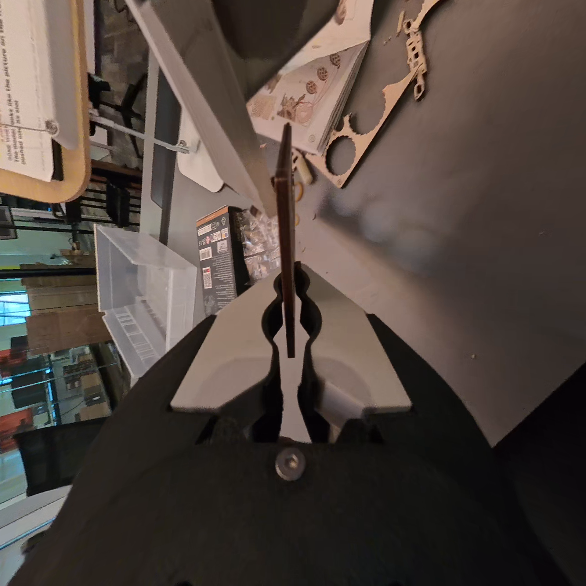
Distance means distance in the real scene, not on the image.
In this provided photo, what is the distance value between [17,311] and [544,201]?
665.2 cm

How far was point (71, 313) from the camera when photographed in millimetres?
2700

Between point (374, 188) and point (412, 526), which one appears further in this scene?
point (374, 188)

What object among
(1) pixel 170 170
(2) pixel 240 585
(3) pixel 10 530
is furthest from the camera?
(3) pixel 10 530

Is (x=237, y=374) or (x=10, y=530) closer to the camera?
(x=237, y=374)

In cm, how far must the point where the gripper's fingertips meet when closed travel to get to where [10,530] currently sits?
562.2

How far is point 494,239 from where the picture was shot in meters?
0.16

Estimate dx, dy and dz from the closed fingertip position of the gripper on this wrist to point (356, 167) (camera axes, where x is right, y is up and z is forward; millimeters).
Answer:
(56, 94, 63)

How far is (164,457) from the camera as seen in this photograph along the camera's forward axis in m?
0.05

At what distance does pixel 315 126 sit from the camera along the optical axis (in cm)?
22.2

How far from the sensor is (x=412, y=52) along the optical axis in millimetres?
174

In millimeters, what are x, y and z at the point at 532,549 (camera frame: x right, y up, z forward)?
(41, -44, 42)

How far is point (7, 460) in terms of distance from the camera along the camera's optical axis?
356.8cm

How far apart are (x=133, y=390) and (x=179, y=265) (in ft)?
1.27

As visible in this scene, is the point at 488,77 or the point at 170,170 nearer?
the point at 488,77

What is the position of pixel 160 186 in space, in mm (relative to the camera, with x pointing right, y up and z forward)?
(-280, 225, 520)

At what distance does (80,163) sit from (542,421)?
1.478ft

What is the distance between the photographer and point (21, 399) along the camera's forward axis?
160.59 inches

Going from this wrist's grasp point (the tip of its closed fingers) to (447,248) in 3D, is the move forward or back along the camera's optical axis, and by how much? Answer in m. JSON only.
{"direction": "forward", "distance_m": 0.023}

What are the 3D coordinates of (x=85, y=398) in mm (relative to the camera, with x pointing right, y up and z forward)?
(-3717, -1892, 4399)

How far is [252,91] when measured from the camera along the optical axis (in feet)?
0.25

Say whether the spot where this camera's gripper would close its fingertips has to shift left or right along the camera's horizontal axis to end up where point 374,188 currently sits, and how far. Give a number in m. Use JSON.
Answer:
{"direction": "right", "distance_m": 0.068}

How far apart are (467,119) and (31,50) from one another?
1.223ft

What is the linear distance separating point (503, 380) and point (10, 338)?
668.0cm

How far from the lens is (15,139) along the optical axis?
250 millimetres

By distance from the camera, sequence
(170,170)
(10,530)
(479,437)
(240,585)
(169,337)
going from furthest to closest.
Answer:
1. (10,530)
2. (170,170)
3. (169,337)
4. (479,437)
5. (240,585)

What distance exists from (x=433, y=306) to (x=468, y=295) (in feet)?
0.08
